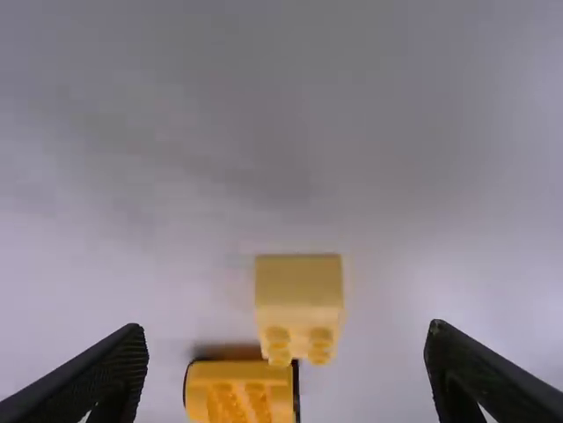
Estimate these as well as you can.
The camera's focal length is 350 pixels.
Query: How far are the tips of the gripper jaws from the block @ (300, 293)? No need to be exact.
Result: 1 inch
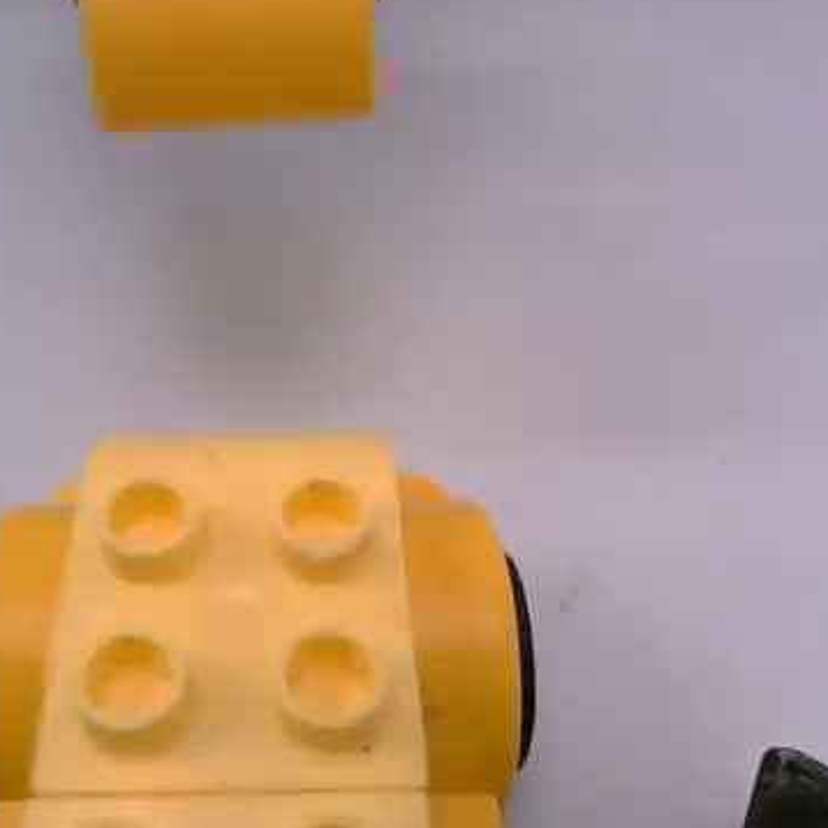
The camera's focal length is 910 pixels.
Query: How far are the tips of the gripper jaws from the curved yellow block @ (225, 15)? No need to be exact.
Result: 3 inches
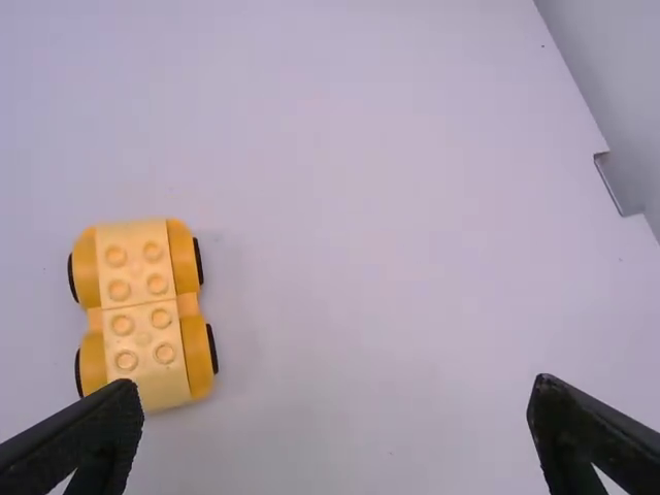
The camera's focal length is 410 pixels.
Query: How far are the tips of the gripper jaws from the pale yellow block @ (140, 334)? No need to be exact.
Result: 5 inches
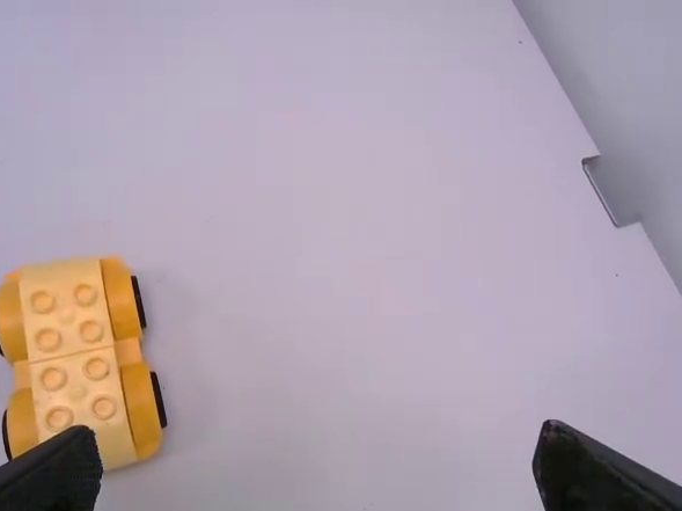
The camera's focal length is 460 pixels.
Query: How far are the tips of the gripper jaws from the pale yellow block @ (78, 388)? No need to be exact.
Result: 5 inches
